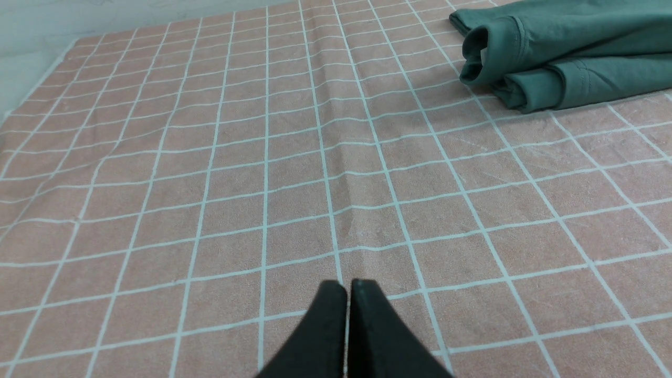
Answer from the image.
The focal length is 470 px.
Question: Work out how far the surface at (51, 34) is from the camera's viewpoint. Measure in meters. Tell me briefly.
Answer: Close to 0.630 m.

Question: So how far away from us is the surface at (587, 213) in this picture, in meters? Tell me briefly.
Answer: It's 0.299 m away.

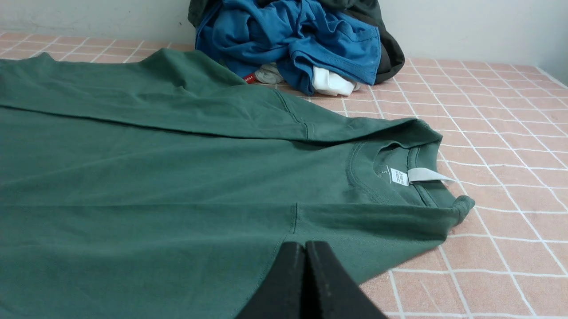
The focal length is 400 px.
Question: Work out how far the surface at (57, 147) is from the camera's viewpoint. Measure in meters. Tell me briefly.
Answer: Close to 0.425 m.

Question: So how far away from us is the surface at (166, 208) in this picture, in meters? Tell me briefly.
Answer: It's 0.357 m away.

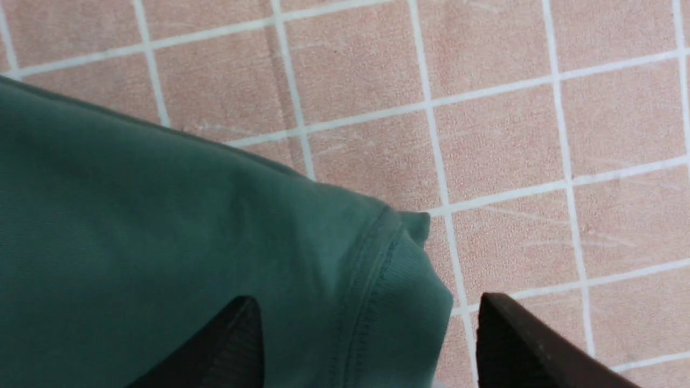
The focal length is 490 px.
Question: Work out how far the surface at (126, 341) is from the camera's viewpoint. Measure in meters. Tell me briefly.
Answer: Close to 0.176 m.

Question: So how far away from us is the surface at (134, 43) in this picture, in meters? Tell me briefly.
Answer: It's 0.176 m away.

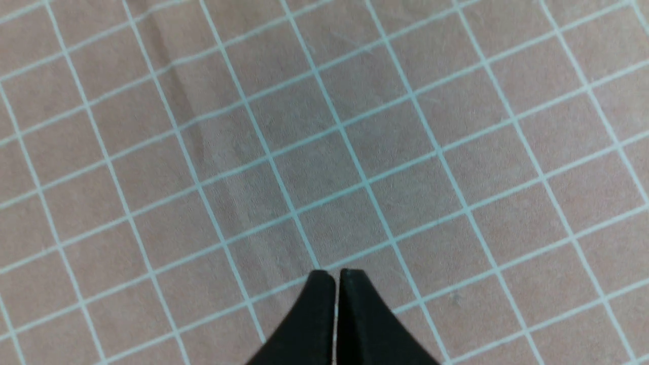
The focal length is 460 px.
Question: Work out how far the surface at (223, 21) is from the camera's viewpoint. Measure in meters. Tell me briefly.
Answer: Close to 0.289 m.

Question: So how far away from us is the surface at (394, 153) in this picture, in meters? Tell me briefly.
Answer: It's 0.275 m away.

